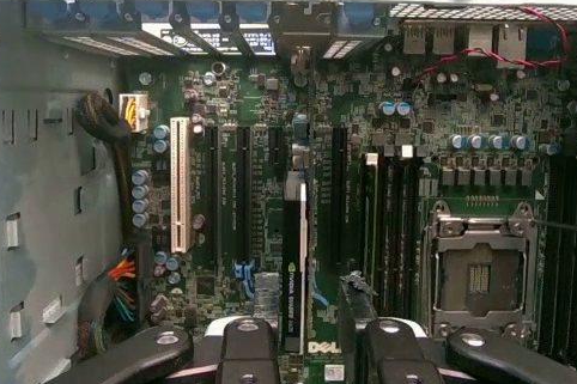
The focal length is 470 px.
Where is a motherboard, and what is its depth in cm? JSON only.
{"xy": [399, 164], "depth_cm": 30.3}
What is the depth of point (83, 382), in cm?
8.3
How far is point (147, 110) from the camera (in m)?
0.300
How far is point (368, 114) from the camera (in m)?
0.306
